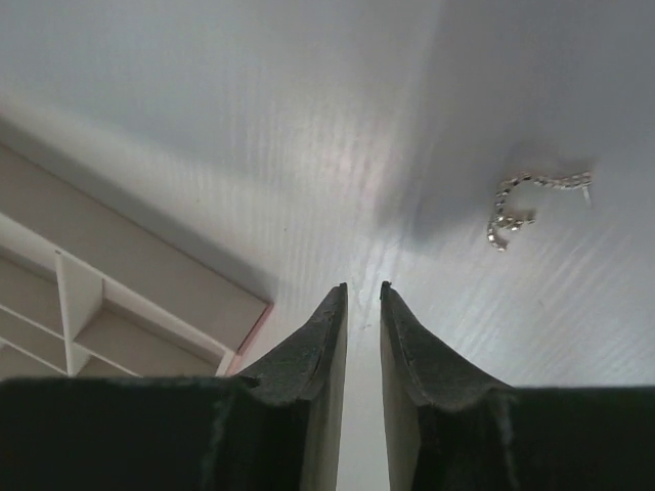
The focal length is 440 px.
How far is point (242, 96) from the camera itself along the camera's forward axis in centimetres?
14.3

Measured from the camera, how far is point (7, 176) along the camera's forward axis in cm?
20.0

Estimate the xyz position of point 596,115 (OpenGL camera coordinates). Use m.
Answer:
(0.068, 0.033, -0.105)

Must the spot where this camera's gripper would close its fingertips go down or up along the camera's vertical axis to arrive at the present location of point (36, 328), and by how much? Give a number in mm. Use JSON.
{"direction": "down", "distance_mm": 36}

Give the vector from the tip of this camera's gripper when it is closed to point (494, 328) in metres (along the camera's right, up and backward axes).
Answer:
(0.052, -0.015, -0.014)

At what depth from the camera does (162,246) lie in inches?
8.10

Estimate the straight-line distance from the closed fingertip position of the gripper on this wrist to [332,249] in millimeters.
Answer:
28

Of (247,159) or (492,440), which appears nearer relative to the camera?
(492,440)

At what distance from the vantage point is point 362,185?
146 millimetres

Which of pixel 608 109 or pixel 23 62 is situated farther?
pixel 23 62

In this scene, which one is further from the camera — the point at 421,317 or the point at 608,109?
the point at 421,317

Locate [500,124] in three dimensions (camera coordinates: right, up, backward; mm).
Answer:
(47, 33, -116)

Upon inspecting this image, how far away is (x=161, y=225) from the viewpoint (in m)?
0.20

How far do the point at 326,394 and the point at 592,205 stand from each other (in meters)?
0.10

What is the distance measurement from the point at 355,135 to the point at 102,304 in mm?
194

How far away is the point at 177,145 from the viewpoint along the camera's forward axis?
16.8 cm

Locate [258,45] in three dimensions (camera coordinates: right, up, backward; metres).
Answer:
(-0.020, 0.058, -0.130)

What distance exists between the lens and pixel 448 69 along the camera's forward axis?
0.11 m

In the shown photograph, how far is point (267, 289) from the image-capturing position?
0.20 meters

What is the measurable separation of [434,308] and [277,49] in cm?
10.6

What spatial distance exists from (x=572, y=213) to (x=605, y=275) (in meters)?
0.03

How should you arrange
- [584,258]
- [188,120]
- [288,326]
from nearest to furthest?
[584,258] → [188,120] → [288,326]

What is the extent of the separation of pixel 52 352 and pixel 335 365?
0.26 meters

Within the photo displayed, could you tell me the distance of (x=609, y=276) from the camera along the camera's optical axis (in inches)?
5.15

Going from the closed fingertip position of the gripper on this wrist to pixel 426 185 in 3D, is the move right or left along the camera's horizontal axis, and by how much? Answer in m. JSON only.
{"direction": "right", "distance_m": 0.019}

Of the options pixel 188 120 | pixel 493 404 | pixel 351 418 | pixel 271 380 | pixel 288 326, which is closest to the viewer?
pixel 493 404

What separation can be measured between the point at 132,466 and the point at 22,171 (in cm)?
21.5
